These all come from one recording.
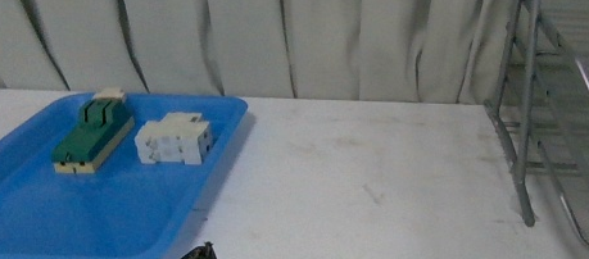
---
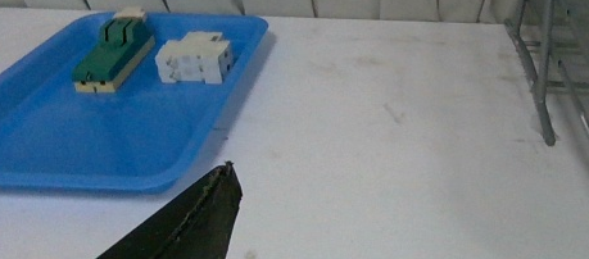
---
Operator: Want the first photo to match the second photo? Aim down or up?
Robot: Down
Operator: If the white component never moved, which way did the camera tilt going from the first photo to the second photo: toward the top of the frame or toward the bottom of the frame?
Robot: Toward the bottom of the frame
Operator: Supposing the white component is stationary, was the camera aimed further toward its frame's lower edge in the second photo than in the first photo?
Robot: Yes
